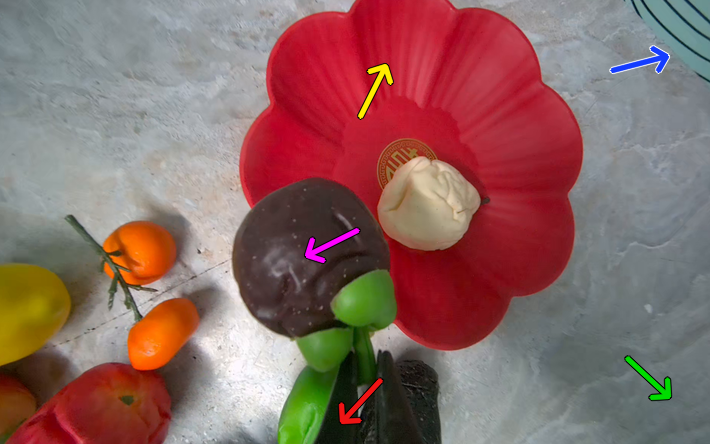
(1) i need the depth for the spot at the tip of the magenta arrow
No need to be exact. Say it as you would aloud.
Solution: Eight centimetres.
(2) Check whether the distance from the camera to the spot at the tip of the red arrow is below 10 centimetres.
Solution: Yes.
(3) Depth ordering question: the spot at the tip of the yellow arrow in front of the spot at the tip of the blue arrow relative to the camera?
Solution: Yes.
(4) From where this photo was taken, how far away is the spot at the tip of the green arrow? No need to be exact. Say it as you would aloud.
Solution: Twenty-three centimetres.
